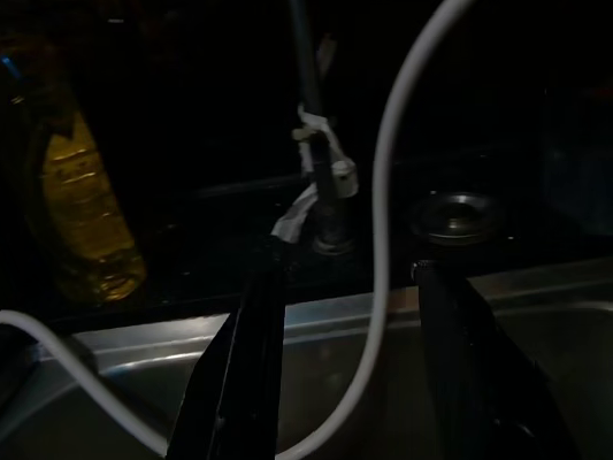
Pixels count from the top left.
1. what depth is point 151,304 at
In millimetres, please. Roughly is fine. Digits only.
373
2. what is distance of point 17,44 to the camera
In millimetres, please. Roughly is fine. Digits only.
302
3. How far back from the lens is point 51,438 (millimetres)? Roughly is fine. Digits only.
340
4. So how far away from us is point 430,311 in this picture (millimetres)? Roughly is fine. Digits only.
96
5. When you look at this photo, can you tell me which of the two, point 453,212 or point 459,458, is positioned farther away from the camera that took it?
point 453,212
